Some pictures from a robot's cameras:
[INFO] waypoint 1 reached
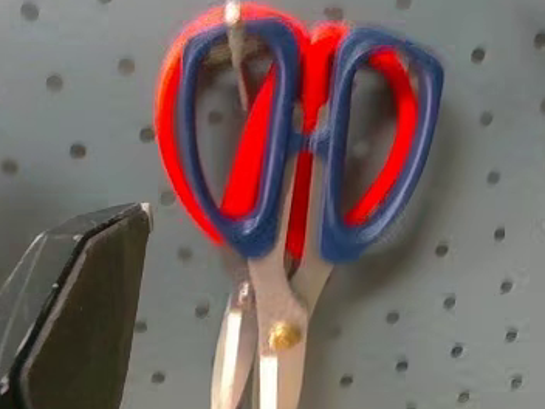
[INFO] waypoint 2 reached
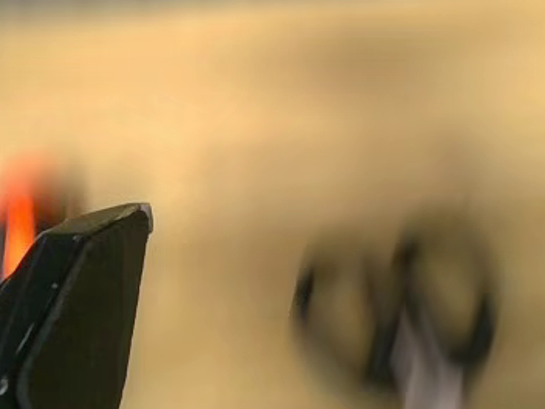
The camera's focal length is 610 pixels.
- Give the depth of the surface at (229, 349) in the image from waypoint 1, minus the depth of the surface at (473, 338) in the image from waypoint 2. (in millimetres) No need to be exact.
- 36 mm.
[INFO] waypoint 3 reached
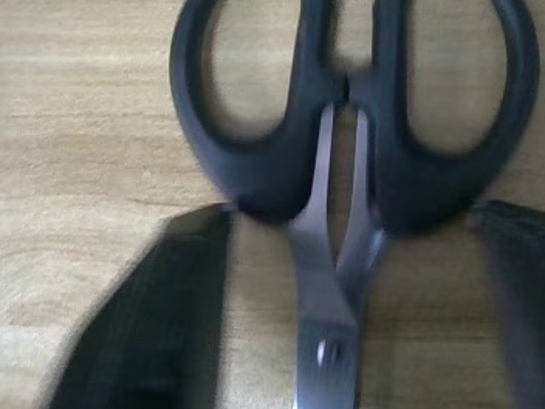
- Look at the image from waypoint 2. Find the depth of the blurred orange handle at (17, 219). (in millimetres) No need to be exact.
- About 195 mm.
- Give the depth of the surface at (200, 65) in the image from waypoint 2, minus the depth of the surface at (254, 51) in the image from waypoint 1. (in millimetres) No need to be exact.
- 44 mm.
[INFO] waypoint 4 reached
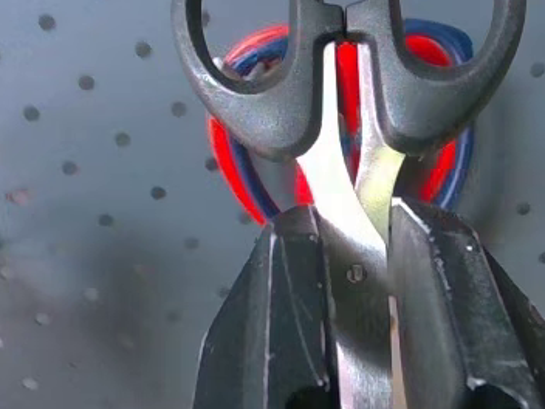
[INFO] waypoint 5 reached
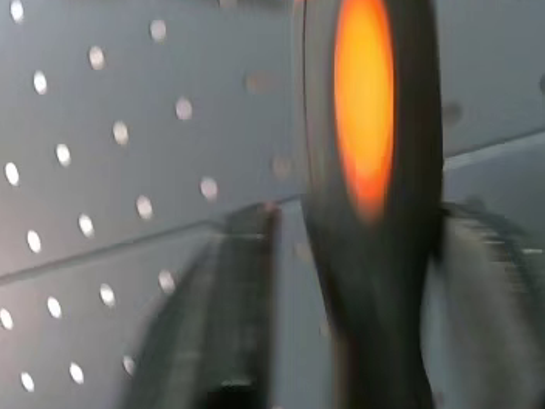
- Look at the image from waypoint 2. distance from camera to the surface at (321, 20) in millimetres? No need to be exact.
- About 245 mm.
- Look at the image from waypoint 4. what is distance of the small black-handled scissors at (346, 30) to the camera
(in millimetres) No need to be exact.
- About 99 mm.
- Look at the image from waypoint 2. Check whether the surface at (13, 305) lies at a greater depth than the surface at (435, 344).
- No.
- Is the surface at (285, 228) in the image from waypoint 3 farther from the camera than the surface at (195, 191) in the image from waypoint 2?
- No.
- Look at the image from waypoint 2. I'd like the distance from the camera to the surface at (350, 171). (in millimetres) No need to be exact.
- About 221 mm.
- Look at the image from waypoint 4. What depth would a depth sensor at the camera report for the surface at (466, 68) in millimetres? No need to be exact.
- About 95 mm.
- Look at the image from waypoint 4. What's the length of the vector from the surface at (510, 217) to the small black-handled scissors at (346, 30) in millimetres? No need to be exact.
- About 161 mm.
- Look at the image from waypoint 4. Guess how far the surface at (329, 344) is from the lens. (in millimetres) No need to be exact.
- About 69 mm.
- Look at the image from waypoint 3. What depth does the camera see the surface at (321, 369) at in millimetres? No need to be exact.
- About 109 mm.
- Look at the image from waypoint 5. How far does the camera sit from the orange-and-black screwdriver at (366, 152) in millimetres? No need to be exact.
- About 94 mm.
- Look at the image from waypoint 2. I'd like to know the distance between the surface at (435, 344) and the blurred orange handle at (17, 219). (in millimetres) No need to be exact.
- About 138 mm.
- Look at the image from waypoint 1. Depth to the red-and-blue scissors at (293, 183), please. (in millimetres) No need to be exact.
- About 194 mm.
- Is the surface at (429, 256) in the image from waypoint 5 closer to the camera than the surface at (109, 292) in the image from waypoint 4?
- Yes.
